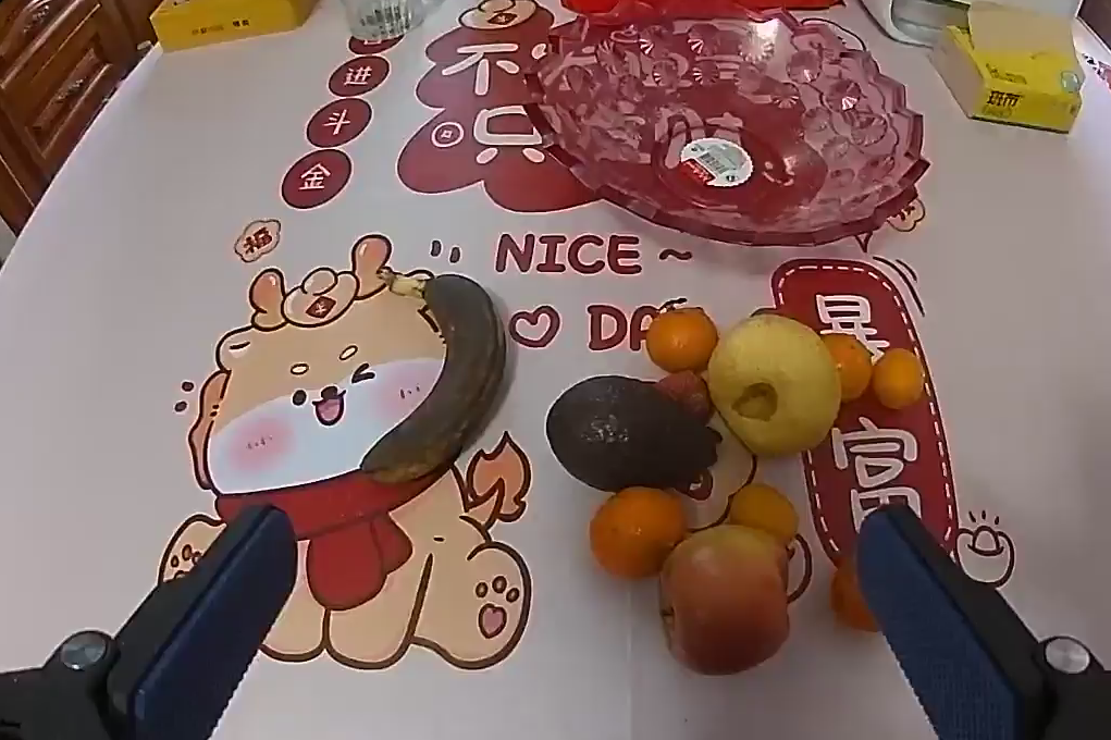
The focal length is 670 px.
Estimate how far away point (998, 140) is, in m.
0.506
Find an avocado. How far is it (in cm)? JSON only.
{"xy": [617, 434], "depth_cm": 30.6}
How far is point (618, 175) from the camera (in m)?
0.439
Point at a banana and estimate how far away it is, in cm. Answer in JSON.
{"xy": [423, 444], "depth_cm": 32.8}
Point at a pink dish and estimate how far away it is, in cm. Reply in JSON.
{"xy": [750, 124], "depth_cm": 49.9}
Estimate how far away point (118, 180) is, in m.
0.487
